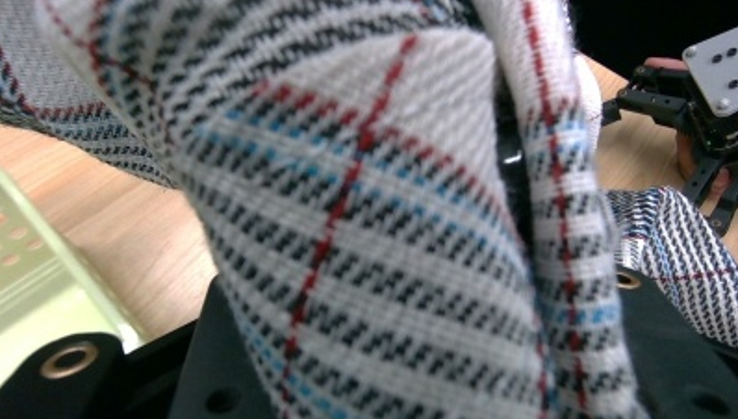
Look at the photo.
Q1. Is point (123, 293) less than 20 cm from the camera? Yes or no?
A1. no

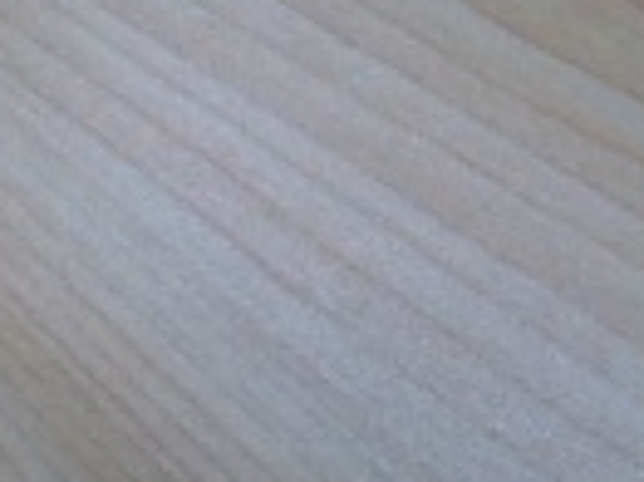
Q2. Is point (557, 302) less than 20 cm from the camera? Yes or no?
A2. yes

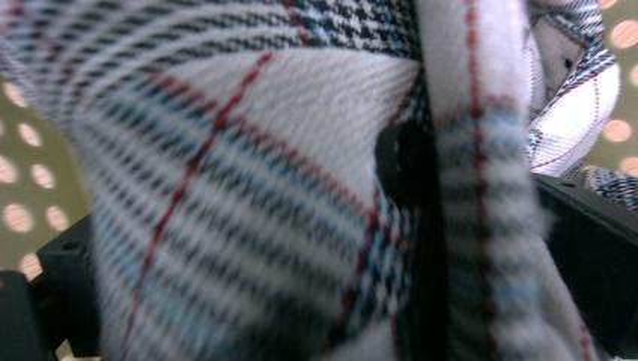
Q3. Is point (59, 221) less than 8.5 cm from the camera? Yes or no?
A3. no

